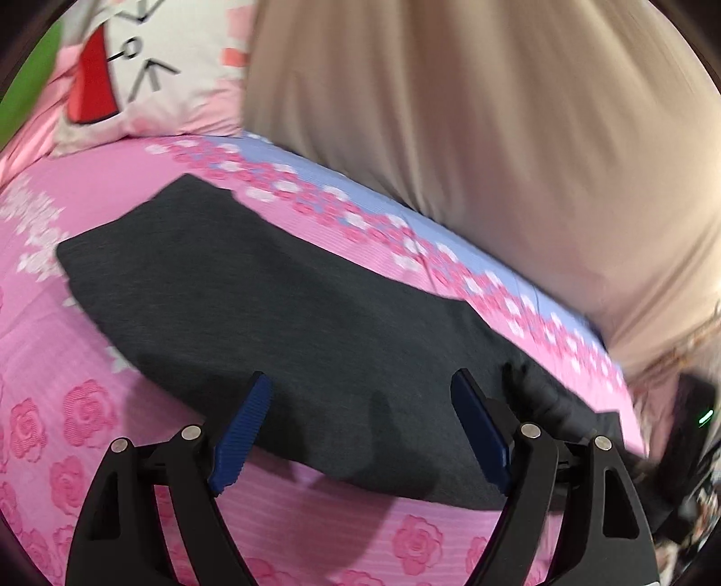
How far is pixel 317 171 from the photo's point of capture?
438mm

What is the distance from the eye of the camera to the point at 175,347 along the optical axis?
0.123 meters

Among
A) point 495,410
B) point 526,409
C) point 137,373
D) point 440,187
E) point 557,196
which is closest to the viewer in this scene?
point 495,410

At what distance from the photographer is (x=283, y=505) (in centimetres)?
10.8

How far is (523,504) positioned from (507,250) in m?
0.514

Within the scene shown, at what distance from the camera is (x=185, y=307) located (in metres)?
0.138

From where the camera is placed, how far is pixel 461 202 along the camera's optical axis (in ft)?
1.445

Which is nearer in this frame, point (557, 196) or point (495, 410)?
point (495, 410)

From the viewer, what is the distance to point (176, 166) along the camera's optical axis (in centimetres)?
26.6

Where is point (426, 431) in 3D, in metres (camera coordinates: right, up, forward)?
(0.044, -0.088, 0.174)

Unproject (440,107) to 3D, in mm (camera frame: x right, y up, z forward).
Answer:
(114, 288, 324)

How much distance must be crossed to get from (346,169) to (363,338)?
1.242ft

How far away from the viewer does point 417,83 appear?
1.016 ft

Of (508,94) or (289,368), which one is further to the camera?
(508,94)

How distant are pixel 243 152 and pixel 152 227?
29.7 cm

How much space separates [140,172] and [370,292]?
309 mm

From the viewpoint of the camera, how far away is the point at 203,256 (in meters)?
0.163

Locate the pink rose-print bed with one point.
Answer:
(54, 361)
